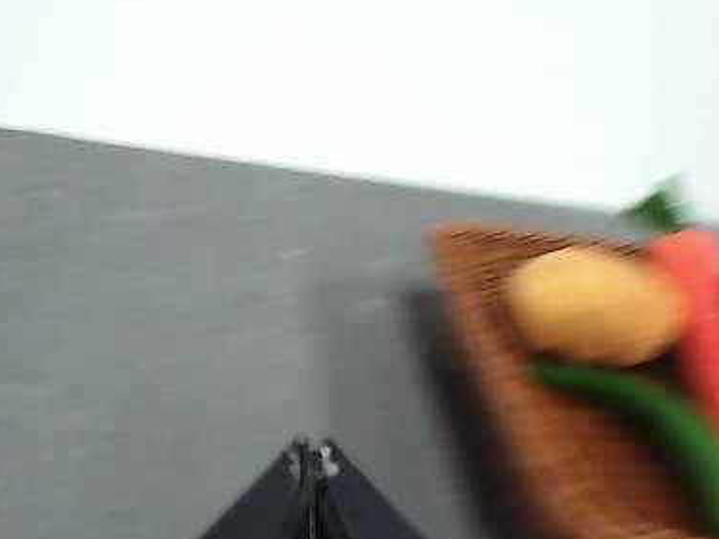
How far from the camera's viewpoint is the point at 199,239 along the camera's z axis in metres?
0.60

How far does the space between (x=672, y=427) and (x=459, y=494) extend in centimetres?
10.3

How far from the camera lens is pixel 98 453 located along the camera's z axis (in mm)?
362

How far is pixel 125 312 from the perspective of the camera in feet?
1.58

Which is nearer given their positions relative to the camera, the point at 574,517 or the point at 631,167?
the point at 574,517

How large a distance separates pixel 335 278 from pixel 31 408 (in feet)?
0.81

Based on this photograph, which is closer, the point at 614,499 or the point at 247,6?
the point at 614,499

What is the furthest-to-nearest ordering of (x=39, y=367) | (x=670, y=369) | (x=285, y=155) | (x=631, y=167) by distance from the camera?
(x=631, y=167), (x=285, y=155), (x=670, y=369), (x=39, y=367)

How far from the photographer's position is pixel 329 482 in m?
0.11

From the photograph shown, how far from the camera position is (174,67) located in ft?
2.40

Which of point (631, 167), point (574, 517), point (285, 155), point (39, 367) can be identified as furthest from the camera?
point (631, 167)

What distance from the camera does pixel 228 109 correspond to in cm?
75.2

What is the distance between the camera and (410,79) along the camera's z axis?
0.76 metres

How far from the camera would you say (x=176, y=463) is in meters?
0.37

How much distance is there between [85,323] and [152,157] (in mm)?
321

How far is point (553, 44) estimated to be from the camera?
0.77 metres

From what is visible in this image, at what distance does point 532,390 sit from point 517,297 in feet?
0.18

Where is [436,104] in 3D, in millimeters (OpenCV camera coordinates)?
(68, -146, 777)

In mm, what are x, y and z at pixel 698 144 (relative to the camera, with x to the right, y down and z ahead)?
(313, -116, 829)

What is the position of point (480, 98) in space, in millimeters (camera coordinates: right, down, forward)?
(107, -151, 780)

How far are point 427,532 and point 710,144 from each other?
1.969ft

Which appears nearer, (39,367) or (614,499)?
(614,499)

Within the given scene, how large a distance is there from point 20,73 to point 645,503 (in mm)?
586
